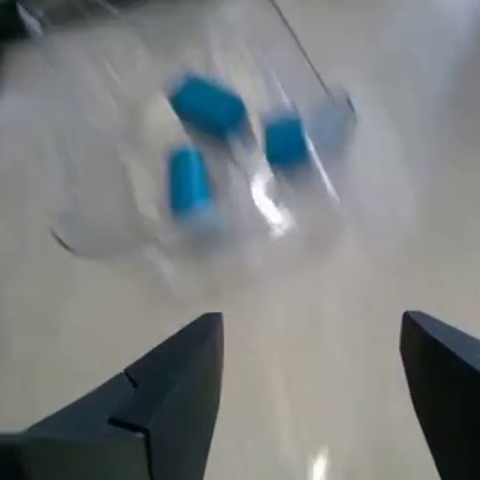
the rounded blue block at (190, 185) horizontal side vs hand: left
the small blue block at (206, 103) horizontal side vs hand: left
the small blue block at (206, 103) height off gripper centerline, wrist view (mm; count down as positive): -39
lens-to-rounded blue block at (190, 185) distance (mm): 327
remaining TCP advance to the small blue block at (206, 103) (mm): 285
